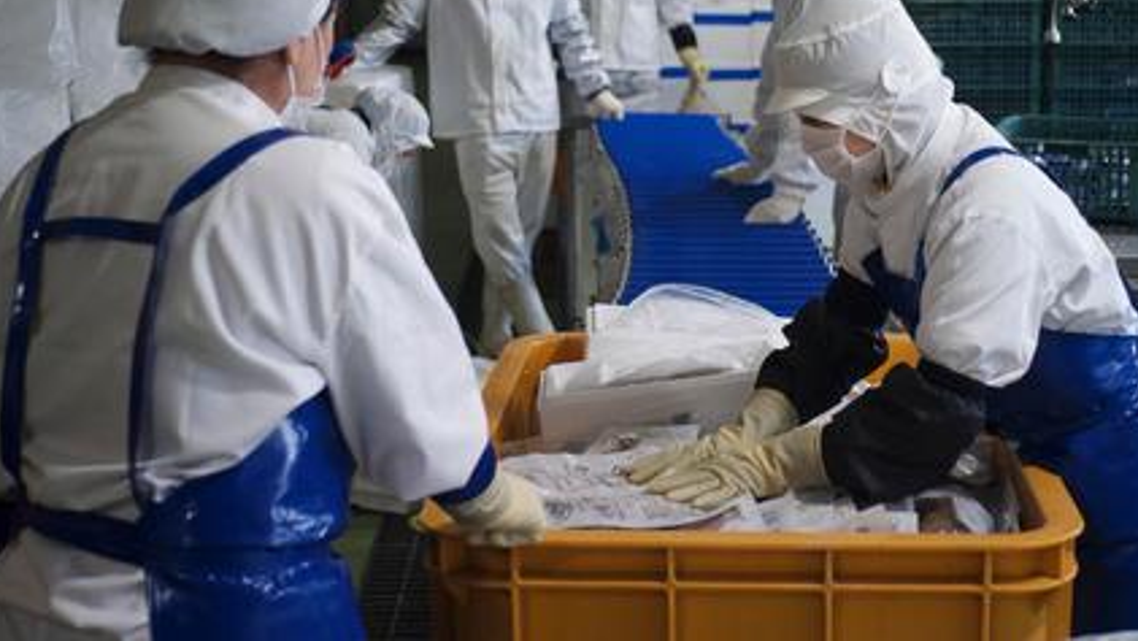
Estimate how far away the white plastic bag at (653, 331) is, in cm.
233.6
